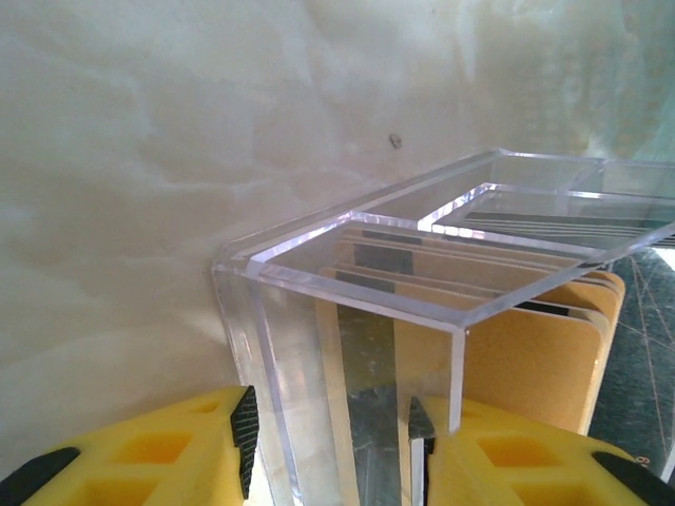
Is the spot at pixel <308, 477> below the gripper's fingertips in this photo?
yes
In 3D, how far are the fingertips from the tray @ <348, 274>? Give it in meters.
0.037 meters
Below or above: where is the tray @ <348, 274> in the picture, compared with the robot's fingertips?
above
